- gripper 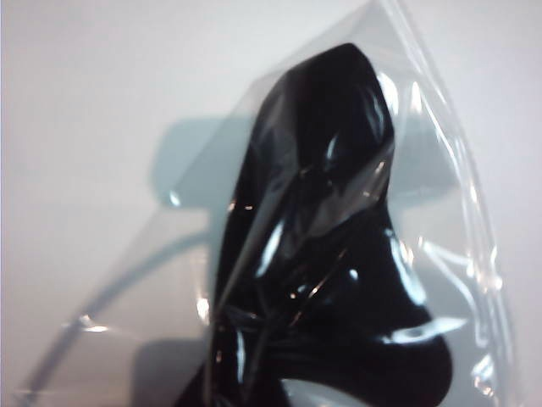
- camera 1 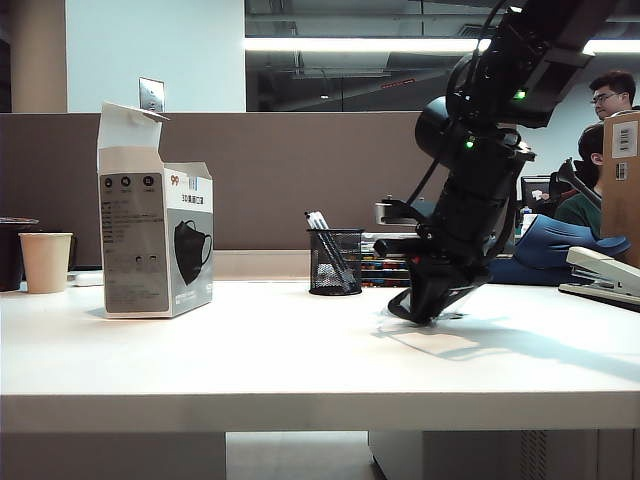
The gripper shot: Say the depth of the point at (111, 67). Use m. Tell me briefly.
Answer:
The camera sees the point at (111, 67) at a depth of 0.106 meters.
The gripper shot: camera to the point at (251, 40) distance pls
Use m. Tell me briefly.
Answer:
Measured from the camera, the point at (251, 40) is 0.105 meters away.
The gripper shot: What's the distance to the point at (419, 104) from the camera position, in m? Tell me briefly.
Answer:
The point at (419, 104) sits 0.106 meters from the camera.
